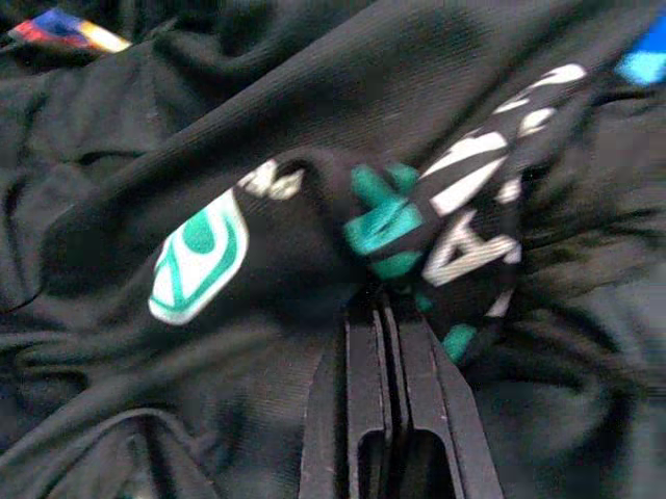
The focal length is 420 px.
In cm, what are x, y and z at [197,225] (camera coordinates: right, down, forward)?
(-3.4, -0.5, 10.3)

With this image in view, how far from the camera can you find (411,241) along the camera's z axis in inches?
3.38

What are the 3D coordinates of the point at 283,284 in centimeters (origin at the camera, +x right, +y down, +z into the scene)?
(-1.2, 1.0, 10.0)

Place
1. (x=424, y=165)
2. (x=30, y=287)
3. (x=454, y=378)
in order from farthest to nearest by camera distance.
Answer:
(x=30, y=287) > (x=424, y=165) > (x=454, y=378)

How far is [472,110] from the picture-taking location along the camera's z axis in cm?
9.7

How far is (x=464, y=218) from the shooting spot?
88 mm

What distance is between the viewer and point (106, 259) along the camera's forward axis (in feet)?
0.433

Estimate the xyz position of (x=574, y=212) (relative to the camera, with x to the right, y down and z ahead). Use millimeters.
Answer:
(54, -7, 94)

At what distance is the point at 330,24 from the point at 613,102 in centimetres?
7.1

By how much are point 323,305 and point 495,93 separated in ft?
0.212

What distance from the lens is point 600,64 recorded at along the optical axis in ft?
0.303

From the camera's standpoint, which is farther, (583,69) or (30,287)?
(30,287)

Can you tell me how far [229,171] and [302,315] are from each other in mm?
44

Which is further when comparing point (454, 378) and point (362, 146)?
point (362, 146)

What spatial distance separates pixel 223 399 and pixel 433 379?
2.54 inches

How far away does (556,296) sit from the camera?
96 mm

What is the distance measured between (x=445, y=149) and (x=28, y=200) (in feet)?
0.520

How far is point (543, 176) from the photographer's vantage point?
0.092 m

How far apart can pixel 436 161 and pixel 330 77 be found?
0.031 metres

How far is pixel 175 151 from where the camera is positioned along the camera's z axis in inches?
4.40

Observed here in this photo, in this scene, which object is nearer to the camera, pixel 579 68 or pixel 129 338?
pixel 579 68

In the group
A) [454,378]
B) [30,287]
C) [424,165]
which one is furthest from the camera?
[30,287]

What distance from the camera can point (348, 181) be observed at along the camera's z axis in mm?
87
